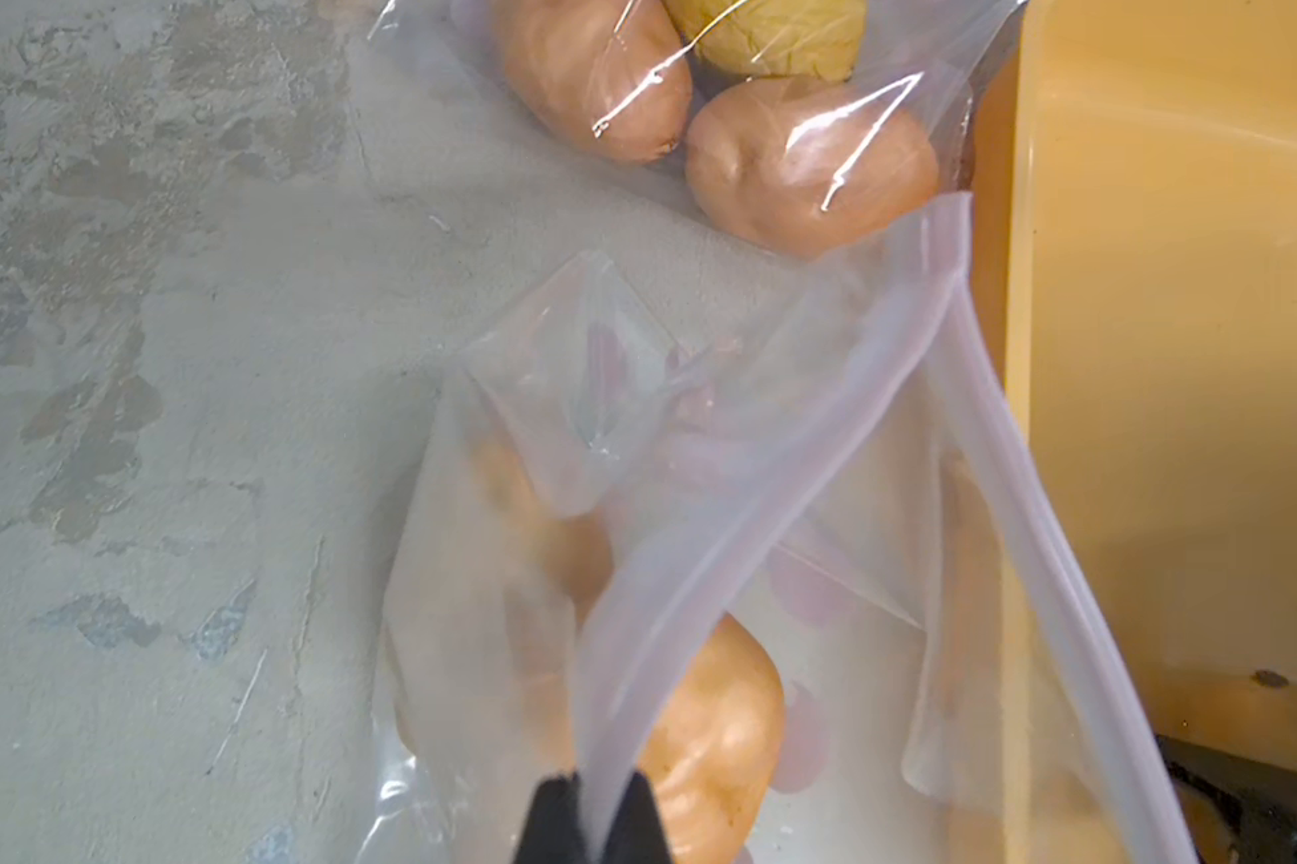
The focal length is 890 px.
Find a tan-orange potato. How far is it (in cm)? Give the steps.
Pixel: (805, 160)
Opposite edges: (696, 200), (913, 119)
Apparent size = √((913 − 696)² + (200 − 119)²) = 232 px
Physical size ≈ 8.0 cm
Distance = focal length × physical size ÷ apparent size = 890 × 8.0 ÷ 232 = 30.7 cm
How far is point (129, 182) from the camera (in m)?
0.35
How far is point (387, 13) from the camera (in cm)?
38.5
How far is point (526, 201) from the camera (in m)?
0.36
